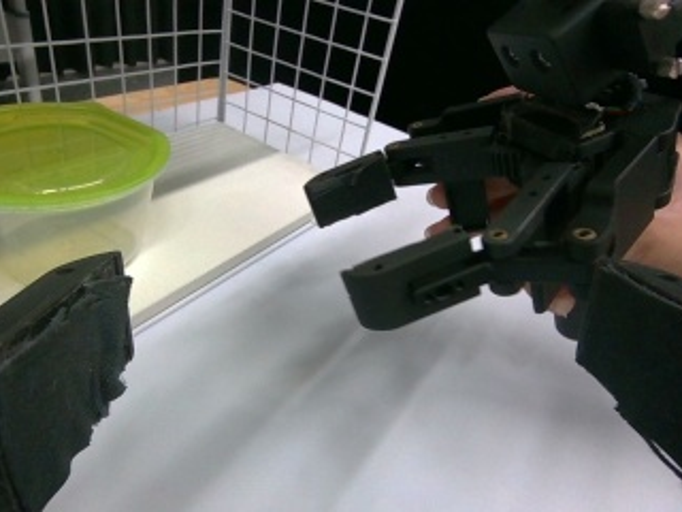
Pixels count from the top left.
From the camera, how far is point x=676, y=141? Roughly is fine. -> 178mm
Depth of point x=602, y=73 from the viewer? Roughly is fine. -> 164mm
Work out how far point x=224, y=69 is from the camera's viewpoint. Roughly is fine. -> 415mm
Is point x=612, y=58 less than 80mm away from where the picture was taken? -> no
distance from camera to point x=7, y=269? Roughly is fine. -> 218mm
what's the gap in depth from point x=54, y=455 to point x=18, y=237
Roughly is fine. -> 133mm
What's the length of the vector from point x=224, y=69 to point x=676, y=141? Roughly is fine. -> 354mm
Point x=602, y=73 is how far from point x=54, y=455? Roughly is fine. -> 189mm
